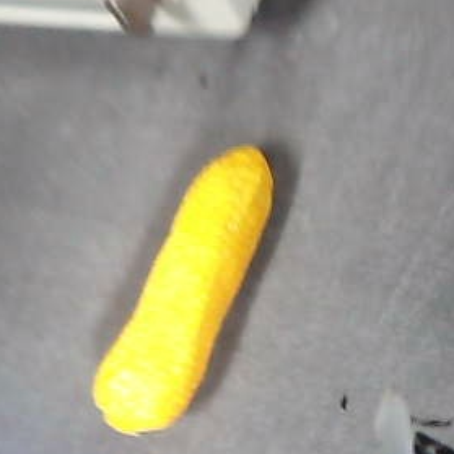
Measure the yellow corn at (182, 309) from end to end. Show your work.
Real size: about 13.4 cm
Opposite edges: (122, 430), (261, 152)
Size in the image = sqrt((261 - 122)^2 + (430 - 152)^2) = 311 px
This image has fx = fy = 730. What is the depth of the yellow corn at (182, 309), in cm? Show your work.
Distance from the camera = focal length * real size / size in the image = 730 * 13.4 / 311 = 31.5 cm
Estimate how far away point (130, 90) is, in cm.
37.1
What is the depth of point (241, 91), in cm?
34.6
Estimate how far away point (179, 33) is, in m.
0.364
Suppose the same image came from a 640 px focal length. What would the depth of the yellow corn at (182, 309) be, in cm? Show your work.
Distance from the camera = focal length * real size / size in the image = 640 * 13.4 / 311 = 27.6 cm
